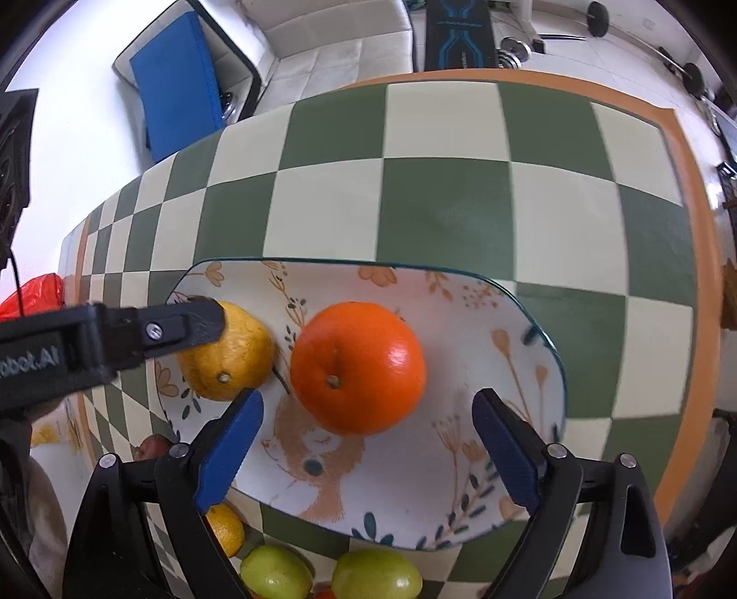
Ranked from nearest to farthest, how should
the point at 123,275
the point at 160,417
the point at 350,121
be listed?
the point at 350,121
the point at 160,417
the point at 123,275

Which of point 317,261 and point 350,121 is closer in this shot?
point 317,261

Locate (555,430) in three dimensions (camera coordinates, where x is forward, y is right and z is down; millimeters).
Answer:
(104, 90, 55)

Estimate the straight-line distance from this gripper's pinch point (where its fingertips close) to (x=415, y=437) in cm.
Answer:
4.3

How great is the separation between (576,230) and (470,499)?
0.539ft

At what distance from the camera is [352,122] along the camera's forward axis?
0.548 feet

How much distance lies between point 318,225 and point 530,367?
0.475ft

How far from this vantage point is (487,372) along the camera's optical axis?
0.131 meters

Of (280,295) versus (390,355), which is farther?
(280,295)

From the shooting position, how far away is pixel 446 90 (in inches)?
5.81

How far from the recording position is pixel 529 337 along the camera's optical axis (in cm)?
11.2

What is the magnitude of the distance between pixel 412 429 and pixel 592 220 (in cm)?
16.2

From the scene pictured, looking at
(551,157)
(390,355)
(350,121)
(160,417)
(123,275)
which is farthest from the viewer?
(123,275)

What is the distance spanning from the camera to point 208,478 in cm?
6.2

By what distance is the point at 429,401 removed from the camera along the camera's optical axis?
0.141 meters

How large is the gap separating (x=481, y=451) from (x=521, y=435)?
0.220 ft

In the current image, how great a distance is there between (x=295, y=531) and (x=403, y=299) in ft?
0.656

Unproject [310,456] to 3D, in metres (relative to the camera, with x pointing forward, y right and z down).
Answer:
(0.161, -0.035, 0.090)

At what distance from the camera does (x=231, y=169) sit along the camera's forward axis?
0.197m

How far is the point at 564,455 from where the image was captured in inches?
2.43

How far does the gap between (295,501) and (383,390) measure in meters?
0.114

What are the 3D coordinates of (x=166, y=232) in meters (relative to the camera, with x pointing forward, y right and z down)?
(0.222, -0.198, -0.079)

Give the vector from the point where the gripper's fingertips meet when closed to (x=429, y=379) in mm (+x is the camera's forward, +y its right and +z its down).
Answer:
(12, 32, -2)

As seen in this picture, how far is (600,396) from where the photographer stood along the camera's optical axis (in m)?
0.119

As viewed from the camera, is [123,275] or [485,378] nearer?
[485,378]

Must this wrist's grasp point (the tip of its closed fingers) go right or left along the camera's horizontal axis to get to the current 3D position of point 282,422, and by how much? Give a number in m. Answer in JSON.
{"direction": "left", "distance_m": 0.055}

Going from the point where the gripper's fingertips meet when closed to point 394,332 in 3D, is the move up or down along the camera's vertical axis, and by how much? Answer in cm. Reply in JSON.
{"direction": "up", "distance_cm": 2.9}
